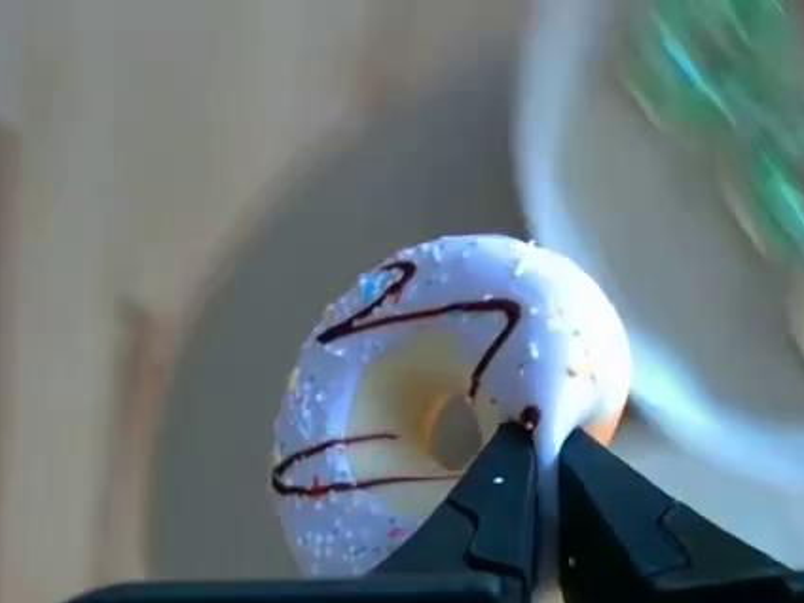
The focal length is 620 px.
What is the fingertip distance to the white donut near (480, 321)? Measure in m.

about 0.025 meters

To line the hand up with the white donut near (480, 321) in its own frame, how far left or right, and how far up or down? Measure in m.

left: 0.011 meters, up: 0.021 meters

